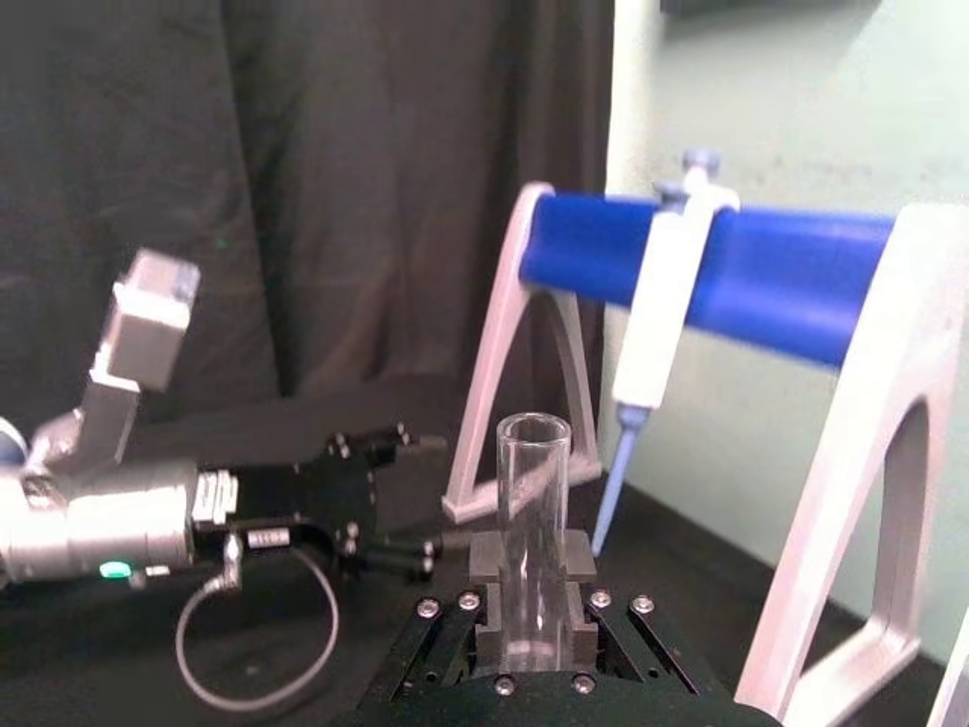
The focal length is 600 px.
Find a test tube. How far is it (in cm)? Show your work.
Position in the image: (530, 503)
Opposite edges: (503, 542), (562, 542)
Span in pixels = 562 - 503 = 59 px
Real span ~ 1.4 cm
Distance = focal length * real span / span in pixels = 600 * 1.4 / 59 = 14.2 cm
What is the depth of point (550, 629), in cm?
14.4
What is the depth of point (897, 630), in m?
0.361
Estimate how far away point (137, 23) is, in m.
0.563
